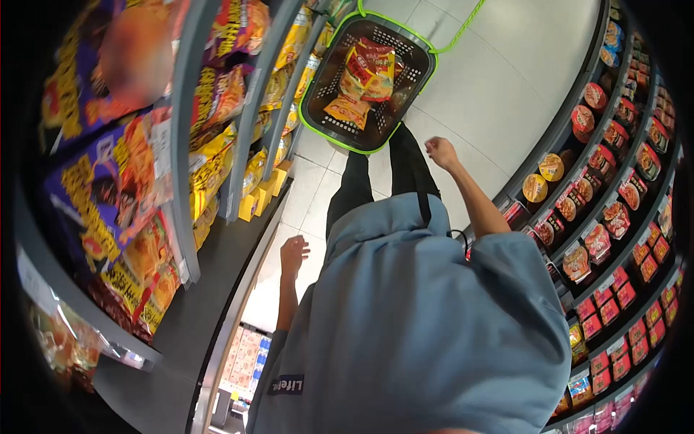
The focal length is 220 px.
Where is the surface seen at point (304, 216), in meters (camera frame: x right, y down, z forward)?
(-0.370, 0.023, 1.687)

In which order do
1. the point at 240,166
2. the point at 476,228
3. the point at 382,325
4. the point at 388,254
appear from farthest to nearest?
the point at 240,166
the point at 476,228
the point at 388,254
the point at 382,325

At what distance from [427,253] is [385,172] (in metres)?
1.072

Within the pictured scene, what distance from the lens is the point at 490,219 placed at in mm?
395

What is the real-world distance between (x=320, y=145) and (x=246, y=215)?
2.042ft

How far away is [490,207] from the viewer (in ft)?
1.316

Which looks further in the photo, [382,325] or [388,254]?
[388,254]

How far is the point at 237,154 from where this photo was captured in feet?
1.890

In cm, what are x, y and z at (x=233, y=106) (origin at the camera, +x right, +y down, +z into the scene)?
(-28.4, -25.4, 42.8)

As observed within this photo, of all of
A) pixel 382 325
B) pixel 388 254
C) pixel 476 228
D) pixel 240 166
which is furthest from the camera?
pixel 240 166

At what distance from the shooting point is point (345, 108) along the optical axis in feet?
3.213

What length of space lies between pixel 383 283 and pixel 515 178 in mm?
1512

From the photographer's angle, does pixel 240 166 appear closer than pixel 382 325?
No

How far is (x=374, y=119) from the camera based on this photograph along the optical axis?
102.6 centimetres

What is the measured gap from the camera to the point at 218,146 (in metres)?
0.431

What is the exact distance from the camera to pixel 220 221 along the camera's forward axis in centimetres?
89.6

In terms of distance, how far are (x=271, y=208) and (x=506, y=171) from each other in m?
1.560

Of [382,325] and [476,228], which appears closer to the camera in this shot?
[382,325]

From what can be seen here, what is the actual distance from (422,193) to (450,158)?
0.118 meters

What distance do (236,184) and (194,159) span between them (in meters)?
0.320

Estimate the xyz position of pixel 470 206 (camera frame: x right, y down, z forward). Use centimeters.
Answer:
(26.4, -1.5, 44.6)

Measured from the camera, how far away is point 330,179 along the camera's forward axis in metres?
1.468

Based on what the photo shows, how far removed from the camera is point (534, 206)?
1175mm
